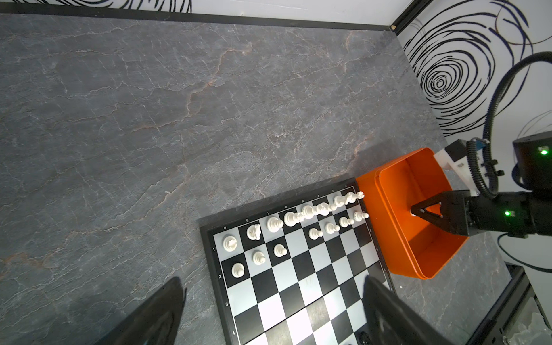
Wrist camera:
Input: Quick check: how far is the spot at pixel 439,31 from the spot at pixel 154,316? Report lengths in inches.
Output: 32.1 in
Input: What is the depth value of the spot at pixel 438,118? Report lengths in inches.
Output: 23.4 in
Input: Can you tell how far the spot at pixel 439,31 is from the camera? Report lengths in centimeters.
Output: 54.1 cm
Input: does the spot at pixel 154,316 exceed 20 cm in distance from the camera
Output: no
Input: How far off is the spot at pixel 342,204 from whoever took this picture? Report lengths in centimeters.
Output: 31.9 cm
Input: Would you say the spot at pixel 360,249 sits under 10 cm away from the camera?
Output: no
